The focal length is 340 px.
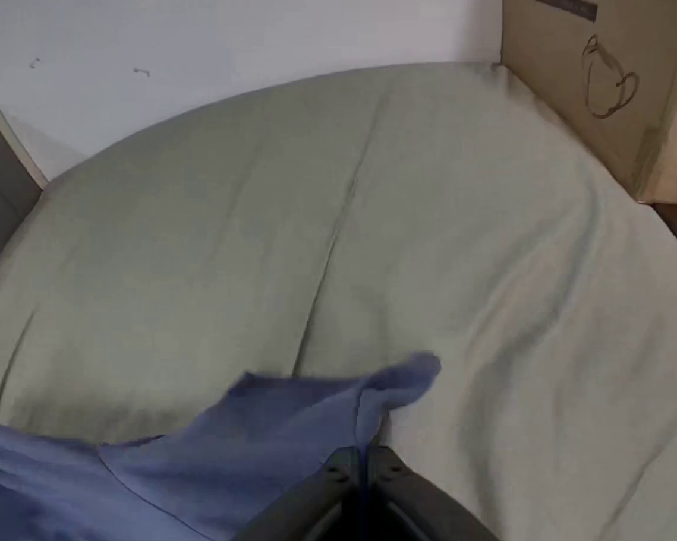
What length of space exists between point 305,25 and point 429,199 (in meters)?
0.63

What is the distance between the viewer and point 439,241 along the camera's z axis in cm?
32.8

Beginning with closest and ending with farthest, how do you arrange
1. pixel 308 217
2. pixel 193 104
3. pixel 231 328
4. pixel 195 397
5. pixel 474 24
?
pixel 195 397
pixel 231 328
pixel 308 217
pixel 474 24
pixel 193 104

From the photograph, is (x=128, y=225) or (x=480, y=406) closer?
(x=480, y=406)

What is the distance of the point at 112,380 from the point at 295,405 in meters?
0.22

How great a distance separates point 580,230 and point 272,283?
0.33 metres

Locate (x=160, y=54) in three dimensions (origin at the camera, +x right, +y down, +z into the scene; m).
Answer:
(-0.468, -0.578, 0.705)

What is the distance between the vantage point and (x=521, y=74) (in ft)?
2.00

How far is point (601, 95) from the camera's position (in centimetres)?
36.0

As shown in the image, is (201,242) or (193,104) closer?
(201,242)

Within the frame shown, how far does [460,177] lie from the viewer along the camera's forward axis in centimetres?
39.1

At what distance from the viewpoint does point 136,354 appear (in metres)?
0.31

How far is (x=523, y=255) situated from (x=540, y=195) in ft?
0.36

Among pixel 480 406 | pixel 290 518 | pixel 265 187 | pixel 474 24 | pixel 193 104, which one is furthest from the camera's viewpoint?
pixel 193 104

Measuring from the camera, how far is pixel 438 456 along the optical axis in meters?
0.20

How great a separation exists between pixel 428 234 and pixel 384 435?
20.3 centimetres

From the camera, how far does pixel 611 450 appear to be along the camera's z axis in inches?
6.65

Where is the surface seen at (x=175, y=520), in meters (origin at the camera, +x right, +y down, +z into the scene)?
(-0.123, 0.176, 0.181)

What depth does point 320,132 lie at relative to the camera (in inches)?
20.90

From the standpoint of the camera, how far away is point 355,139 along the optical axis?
0.49m

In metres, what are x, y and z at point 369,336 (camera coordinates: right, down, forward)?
(0.025, 0.054, 0.275)

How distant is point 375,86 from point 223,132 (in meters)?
0.32
